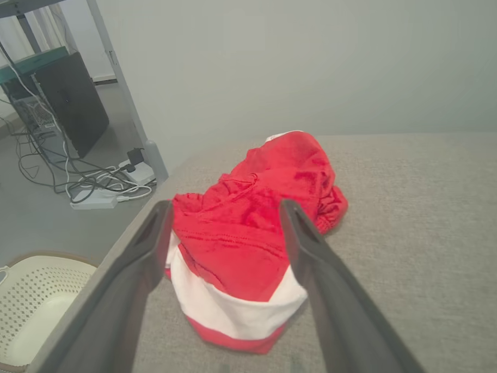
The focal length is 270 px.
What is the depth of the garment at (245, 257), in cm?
24.4
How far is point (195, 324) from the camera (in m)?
0.197
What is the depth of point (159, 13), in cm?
61.1
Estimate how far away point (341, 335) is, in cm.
5.7
